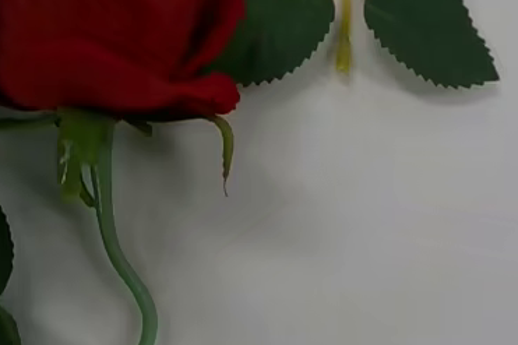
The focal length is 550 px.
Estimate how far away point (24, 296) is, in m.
0.17
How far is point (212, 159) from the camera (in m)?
0.17
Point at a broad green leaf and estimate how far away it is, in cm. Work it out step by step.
Position in the image: (430, 30)
Endpoints: (397, 58), (467, 12)
Span in the image = sqrt((467 - 397)**2 + (58 - 12)**2) = 84 px
Actual span ~ 2.6 cm
Depth = focal length * actual span / span in the image = 550 * 2.6 / 84 = 17.0 cm
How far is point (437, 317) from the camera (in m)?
0.17
